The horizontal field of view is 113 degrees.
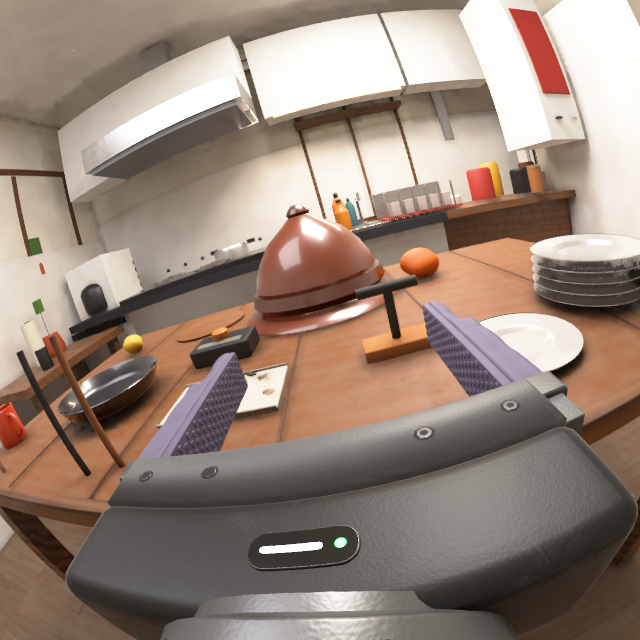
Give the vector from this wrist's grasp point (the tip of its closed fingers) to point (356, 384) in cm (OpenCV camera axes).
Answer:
(4.7, 7.9, 28.7)

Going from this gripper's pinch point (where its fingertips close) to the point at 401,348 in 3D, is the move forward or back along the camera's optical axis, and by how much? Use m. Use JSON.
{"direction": "forward", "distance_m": 0.324}

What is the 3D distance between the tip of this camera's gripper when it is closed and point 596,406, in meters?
0.303

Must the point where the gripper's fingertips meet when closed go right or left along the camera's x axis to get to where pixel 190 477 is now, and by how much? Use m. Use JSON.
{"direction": "left", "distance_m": 0.038}

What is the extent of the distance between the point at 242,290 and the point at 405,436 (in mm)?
2069

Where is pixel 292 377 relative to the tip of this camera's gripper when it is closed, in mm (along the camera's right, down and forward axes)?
(-53, 82, 359)

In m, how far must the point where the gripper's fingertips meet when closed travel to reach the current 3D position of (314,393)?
0.311

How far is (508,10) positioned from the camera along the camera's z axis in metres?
1.103

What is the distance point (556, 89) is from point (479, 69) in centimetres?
96.4

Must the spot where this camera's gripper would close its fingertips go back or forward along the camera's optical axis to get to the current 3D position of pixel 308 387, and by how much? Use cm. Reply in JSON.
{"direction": "forward", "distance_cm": 31.8}

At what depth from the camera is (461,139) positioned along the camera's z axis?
250.1cm

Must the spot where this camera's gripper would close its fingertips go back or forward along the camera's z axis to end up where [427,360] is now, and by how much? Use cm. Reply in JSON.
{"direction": "forward", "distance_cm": 29.0}

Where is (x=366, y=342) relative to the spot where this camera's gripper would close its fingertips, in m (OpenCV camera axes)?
(0.073, 0.023, 0.366)

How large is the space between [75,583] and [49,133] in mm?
3837

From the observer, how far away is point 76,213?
8.198 ft

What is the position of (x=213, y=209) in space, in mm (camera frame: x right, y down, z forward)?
(-982, -1019, 2770)

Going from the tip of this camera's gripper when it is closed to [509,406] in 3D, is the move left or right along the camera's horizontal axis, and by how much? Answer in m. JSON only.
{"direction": "right", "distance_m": 0.035}

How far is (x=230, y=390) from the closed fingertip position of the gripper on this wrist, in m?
0.061

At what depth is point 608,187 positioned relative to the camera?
1352 millimetres

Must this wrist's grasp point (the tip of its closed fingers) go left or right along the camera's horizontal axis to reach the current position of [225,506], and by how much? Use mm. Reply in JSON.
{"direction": "left", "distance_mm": 26}
